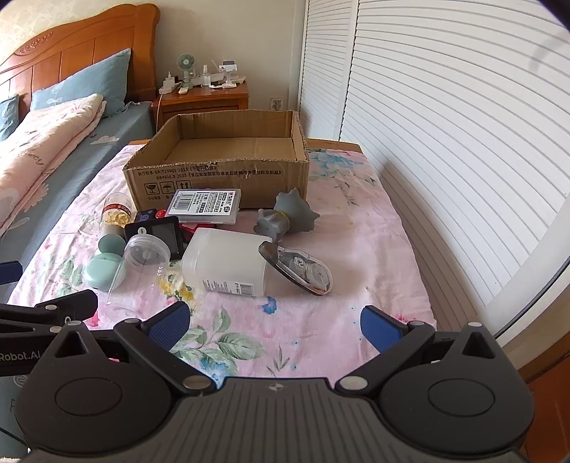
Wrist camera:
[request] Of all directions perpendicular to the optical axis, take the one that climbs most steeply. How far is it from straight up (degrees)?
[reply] about 42°
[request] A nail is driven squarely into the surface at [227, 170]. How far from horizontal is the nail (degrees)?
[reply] about 0°
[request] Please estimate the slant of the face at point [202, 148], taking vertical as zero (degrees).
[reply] about 88°
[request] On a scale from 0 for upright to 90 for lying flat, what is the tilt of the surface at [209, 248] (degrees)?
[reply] about 89°
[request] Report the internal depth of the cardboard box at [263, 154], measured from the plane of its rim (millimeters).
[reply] about 64 millimetres
